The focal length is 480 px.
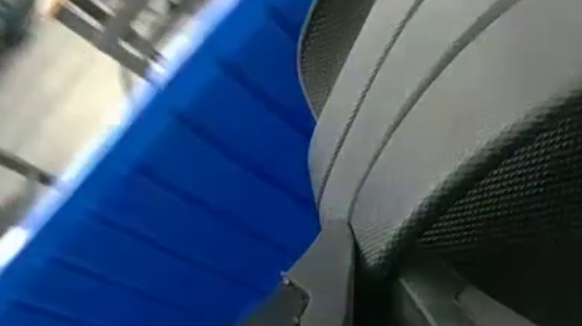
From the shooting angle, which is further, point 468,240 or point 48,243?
point 48,243

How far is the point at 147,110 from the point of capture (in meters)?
0.22

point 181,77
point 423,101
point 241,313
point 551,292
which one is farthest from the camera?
point 241,313

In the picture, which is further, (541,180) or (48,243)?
(48,243)

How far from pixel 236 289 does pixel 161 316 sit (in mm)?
46

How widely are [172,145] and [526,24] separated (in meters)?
0.18

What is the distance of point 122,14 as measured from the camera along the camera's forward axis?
8.743 ft

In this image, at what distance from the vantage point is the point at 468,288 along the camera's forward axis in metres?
0.07

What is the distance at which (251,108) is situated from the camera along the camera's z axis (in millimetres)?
234

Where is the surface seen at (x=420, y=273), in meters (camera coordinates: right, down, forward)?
(0.021, 0.018, 0.077)

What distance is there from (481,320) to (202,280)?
0.24 metres

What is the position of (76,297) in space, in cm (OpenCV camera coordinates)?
(-11.5, 7.2, 26.3)

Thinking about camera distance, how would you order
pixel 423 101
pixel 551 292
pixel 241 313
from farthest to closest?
pixel 241 313 → pixel 551 292 → pixel 423 101

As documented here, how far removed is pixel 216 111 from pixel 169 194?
51 millimetres

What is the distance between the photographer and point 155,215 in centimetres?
25.1

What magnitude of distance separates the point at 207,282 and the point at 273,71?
13.2 centimetres

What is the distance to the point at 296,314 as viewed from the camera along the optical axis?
6.4 centimetres

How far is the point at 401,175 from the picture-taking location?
88mm

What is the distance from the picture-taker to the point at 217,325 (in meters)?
0.30

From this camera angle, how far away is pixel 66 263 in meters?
0.25

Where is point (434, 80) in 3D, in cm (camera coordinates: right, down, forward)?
(2.7, -1.5, 8.8)

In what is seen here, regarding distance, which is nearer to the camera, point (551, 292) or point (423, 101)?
point (423, 101)

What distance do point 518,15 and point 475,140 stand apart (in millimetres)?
24
